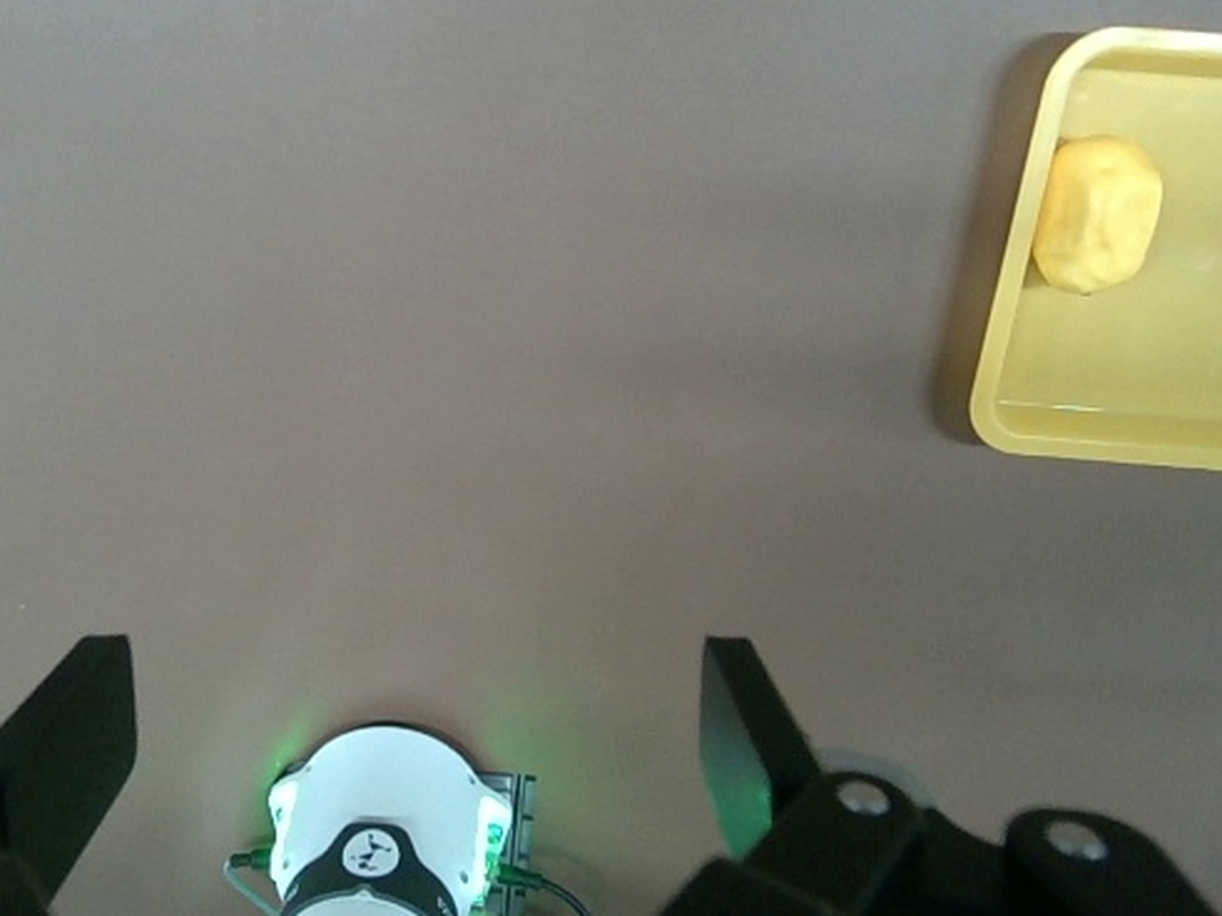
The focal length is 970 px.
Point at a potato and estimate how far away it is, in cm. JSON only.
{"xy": [1096, 215], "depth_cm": 54.6}
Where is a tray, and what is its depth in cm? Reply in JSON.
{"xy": [1170, 414], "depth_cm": 61.9}
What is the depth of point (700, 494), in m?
0.657
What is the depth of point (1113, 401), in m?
0.620
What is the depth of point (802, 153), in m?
0.590
